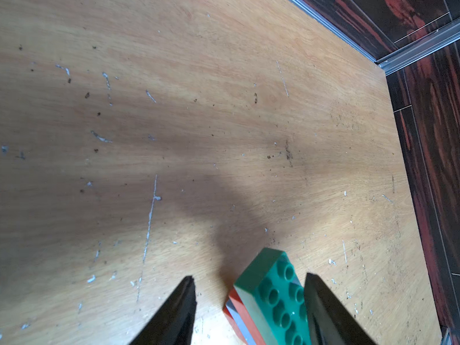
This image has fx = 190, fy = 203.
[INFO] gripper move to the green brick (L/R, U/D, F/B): Right by 0.013 m, down by 0.022 m, forward by 0.013 m.
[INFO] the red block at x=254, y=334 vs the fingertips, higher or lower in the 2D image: Lower.
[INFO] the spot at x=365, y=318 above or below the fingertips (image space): Below.
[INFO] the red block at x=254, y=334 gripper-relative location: Right by 0.006 m, down by 0.067 m, forward by 0.011 m.
